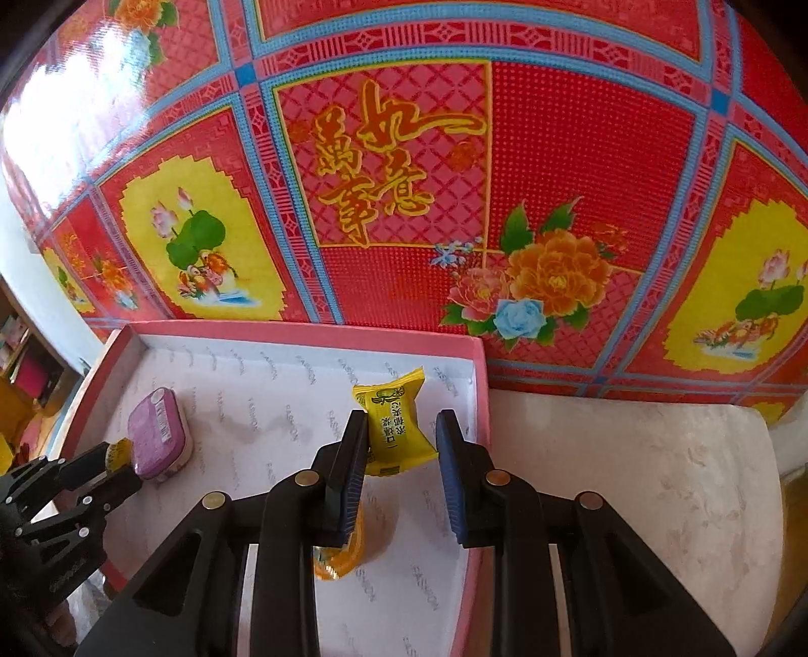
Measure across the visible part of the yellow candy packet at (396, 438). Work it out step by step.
Actual size ≈ 3.5 cm
Opposite edges: (388, 383), (402, 471)
Size in pixels = sqrt((402 - 388)^2 + (471 - 383)^2) = 89 px
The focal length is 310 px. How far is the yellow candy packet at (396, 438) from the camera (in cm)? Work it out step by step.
Distance = focal length * actual size / size in pixels = 310 * 3.5 / 89 = 12.2 cm
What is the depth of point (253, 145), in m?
0.08
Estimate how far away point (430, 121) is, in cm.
7.2
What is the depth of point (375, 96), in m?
0.07
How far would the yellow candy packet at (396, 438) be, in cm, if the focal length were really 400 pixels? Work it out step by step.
Distance = focal length * actual size / size in pixels = 400 * 3.5 / 89 = 15.7 cm
